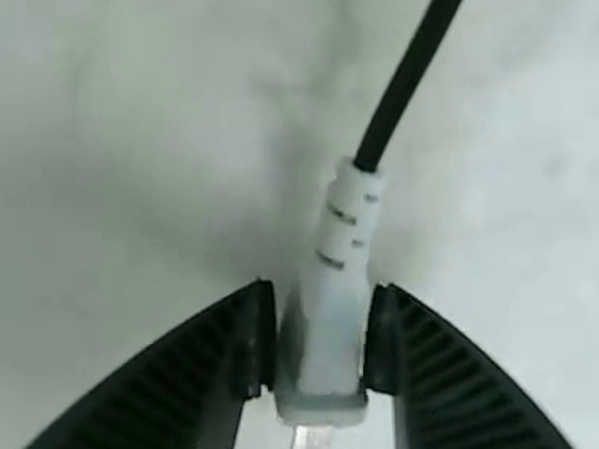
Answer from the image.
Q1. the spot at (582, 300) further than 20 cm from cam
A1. No.

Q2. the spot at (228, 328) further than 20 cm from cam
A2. No.

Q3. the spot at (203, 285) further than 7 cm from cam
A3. Yes.

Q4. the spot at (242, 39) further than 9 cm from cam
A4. Yes.

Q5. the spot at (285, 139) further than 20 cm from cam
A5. No.

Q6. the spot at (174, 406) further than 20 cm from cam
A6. No.

